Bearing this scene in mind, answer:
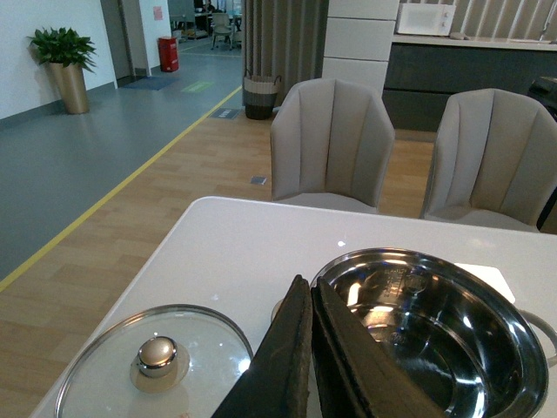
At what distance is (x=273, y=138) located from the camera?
1.373 metres

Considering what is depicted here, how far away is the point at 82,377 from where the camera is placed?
44.9 centimetres

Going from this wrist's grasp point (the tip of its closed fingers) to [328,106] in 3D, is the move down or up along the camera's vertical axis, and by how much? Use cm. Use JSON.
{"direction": "up", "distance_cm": 45.9}

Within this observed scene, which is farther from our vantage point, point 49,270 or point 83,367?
point 49,270

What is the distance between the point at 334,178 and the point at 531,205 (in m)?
0.783

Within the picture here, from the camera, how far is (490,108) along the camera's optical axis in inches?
52.38

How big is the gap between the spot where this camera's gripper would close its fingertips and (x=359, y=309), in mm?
387

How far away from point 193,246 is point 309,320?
65.5 cm

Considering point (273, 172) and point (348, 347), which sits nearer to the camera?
point (348, 347)

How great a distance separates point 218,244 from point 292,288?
642mm

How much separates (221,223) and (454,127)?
1.012 metres

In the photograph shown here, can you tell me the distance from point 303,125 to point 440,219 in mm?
676

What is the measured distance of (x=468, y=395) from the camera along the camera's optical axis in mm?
386

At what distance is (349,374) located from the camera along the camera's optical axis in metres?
0.065

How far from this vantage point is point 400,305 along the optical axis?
46.6 cm

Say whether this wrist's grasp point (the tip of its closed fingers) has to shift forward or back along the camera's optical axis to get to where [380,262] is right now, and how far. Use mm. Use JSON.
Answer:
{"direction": "forward", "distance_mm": 354}

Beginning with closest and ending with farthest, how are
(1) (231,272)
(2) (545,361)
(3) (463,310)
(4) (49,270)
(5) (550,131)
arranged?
(2) (545,361) < (3) (463,310) < (1) (231,272) < (5) (550,131) < (4) (49,270)

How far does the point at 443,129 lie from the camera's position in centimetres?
130.3

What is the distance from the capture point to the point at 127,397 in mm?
428

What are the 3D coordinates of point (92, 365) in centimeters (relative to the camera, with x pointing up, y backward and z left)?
(-20.5, -46.4, 24.9)

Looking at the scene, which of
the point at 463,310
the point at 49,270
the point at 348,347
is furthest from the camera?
the point at 49,270

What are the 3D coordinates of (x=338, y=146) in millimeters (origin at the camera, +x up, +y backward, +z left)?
(281, -1460, -258)

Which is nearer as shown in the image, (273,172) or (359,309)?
(359,309)

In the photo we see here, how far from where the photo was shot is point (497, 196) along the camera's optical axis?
1435 mm

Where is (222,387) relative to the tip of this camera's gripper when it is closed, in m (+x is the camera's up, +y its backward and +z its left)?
(-0.202, -0.342, 0.080)

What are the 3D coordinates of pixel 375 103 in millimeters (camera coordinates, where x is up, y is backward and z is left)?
(432, -1357, -384)
